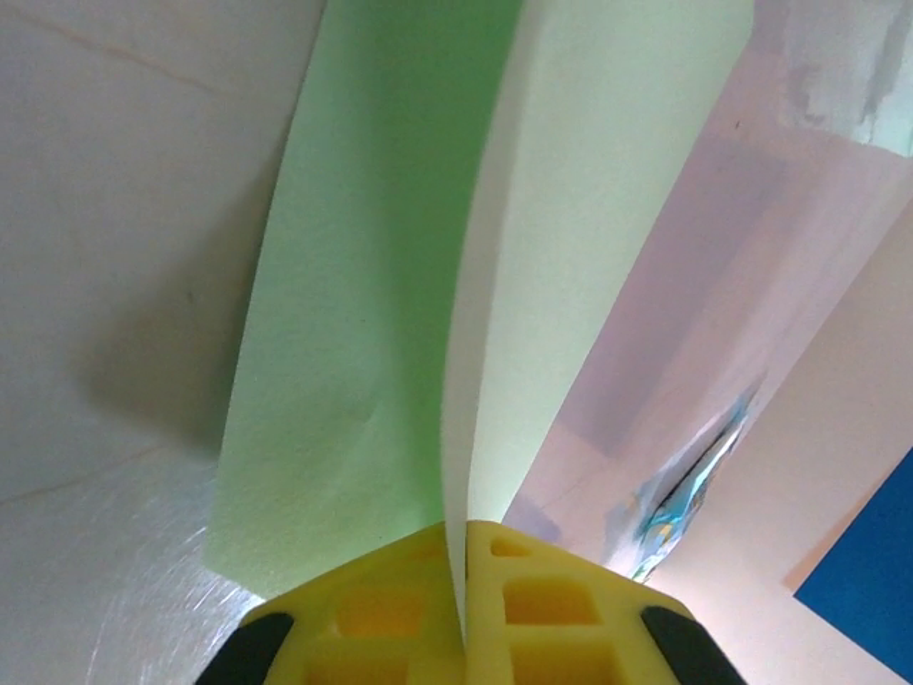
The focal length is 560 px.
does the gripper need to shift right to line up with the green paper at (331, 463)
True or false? False.
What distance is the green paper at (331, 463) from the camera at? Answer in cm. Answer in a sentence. The photo places the green paper at (331, 463) at a depth of 9.0cm.
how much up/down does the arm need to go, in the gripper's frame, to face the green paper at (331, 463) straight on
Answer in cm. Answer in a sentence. In the gripper's frame, the green paper at (331, 463) sits relative to its pointing line, up or down, at 1.6cm up.
